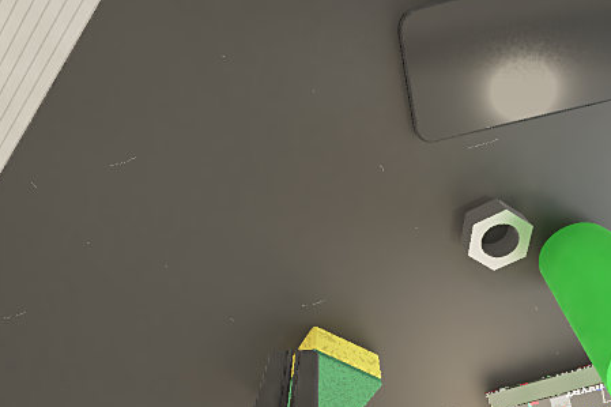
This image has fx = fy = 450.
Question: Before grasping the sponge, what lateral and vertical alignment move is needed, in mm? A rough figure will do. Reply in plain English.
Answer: The end effector points straight at the sponge after shifting 14 mm to the right and 171 mm down.

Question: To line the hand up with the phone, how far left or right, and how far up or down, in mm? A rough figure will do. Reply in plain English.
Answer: The gripper is lined up with the phone once it moves 124 mm to the right and 52 mm up.

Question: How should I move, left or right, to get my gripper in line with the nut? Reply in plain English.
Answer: To reach the nut, the hand has to go right.

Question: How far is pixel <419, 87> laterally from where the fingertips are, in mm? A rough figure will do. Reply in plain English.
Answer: The left-right offset of pixel <419, 87> with respect to the end effector is 60 mm to the right.

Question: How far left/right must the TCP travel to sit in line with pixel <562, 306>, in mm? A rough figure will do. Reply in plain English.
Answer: The arm's lateral step to align the jaws with pixel <562, 306> is 154 mm to the right.

